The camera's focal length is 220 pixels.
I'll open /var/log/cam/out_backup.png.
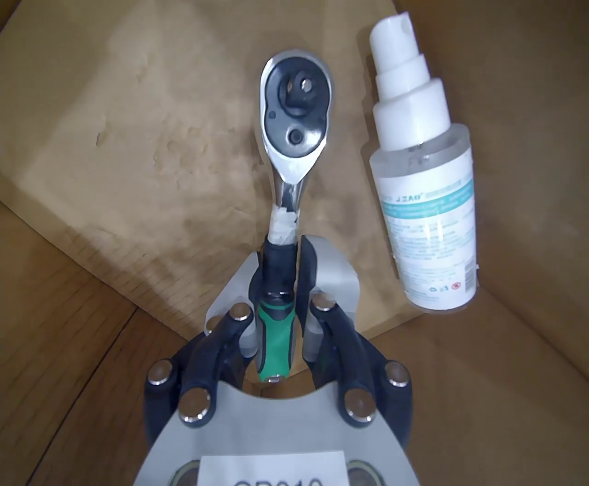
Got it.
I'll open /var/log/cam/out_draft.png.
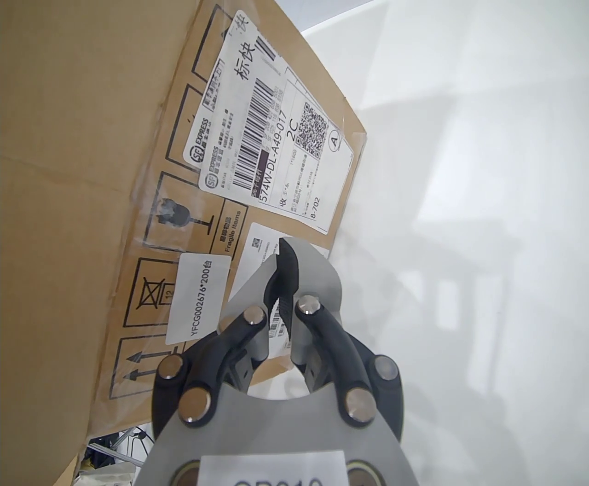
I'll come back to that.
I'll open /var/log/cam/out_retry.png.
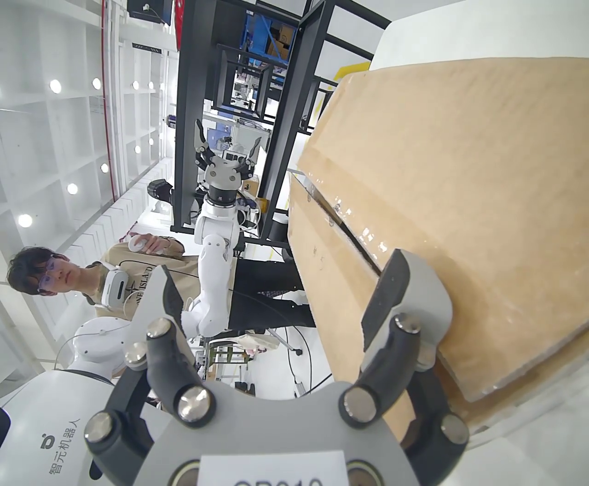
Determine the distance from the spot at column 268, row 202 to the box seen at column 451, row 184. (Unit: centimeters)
80.8

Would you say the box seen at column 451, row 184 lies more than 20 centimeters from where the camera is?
no

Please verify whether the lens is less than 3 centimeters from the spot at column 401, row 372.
no

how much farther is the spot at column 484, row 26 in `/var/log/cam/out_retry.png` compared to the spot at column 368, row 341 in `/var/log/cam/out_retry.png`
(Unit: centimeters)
15.7

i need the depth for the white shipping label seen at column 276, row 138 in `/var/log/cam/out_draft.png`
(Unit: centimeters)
12.3

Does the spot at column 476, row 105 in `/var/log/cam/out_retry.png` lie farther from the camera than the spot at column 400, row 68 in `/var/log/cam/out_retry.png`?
no

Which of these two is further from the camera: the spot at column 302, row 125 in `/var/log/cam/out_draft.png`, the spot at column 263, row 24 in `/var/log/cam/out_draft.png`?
spot at column 302, row 125 in `/var/log/cam/out_draft.png`

